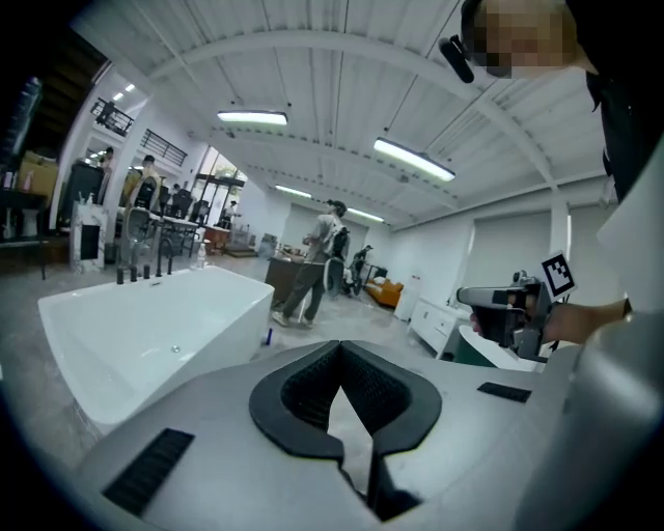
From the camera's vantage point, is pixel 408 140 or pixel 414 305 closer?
pixel 408 140

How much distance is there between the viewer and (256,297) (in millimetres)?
1095

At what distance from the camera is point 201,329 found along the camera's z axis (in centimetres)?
54.1

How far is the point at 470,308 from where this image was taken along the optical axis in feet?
7.26

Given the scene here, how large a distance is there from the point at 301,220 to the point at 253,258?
213.9cm

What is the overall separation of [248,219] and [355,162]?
13.891 ft

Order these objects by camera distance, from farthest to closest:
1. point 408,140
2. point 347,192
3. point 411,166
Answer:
1. point 347,192
2. point 411,166
3. point 408,140

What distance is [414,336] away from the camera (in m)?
2.74

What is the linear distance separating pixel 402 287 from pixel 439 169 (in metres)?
3.35

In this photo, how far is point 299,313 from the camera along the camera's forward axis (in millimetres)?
2341

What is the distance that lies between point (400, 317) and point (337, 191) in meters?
3.95

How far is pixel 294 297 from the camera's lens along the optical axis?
1875 mm

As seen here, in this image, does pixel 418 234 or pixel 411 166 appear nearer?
pixel 411 166

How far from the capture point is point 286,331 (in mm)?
1742

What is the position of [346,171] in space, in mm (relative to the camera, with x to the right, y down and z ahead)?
(221, -2136, 3277)

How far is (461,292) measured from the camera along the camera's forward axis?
210 mm

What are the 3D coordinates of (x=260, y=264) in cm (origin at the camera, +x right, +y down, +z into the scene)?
(-233.8, 0.8, 458.7)
